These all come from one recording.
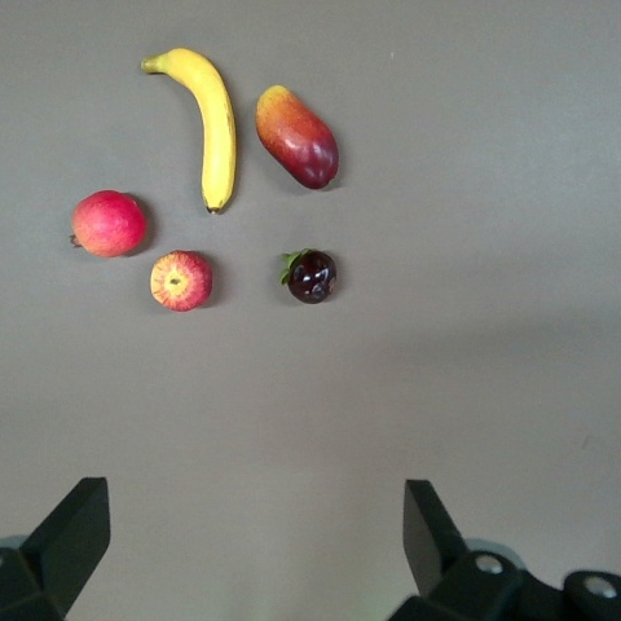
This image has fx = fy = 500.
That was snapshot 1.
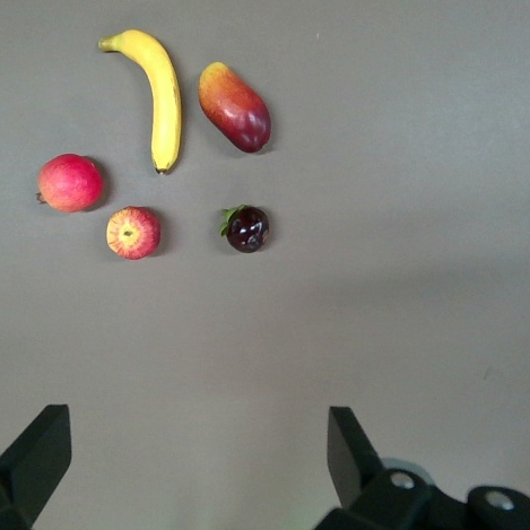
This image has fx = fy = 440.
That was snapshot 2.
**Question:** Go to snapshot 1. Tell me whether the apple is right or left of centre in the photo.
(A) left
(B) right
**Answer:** A

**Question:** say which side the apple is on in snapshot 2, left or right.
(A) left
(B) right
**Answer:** A

